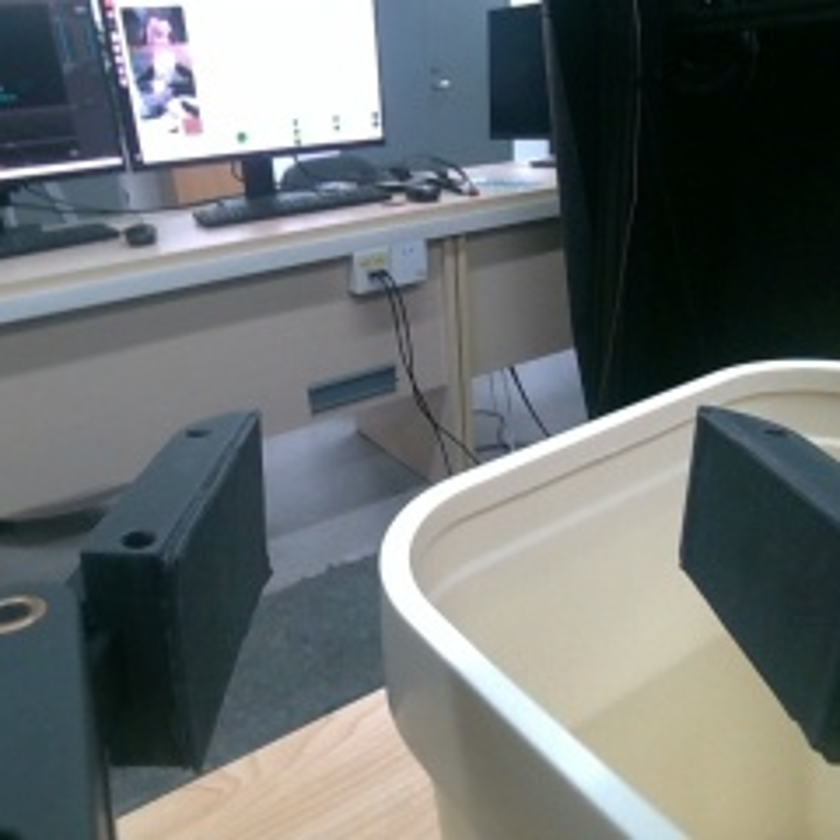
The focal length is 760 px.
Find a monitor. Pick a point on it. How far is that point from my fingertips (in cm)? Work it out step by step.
Where the fingertips would meet: at (466, 470), depth ~ 11.4 cm
Monitor: at (246, 75), depth ~ 165.2 cm
Ahead = object depth - fingertip depth = 165.2 - 11.4 = 153.8 cm
Right of the fingertips ~ -34.8 cm
Down from the fingertips ~ -76.0 cm
Total distance = sqrt(ahead**2 + right**2 + down**2) = sqrt(153.8**2 + (-34.8)**2 + (-76.0)**2) = 175.0 cm
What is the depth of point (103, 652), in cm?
7.0
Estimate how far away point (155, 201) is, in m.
1.978
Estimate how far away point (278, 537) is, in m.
1.809
